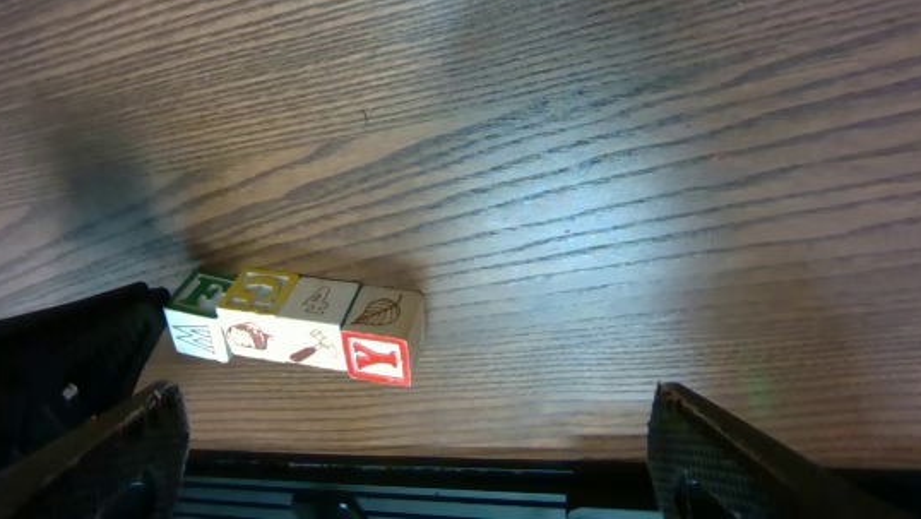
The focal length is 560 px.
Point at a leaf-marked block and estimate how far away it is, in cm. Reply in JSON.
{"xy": [387, 319], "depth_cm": 24.2}
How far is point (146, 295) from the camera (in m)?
0.260
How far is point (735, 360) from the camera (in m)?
0.233
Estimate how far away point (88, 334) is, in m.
0.227
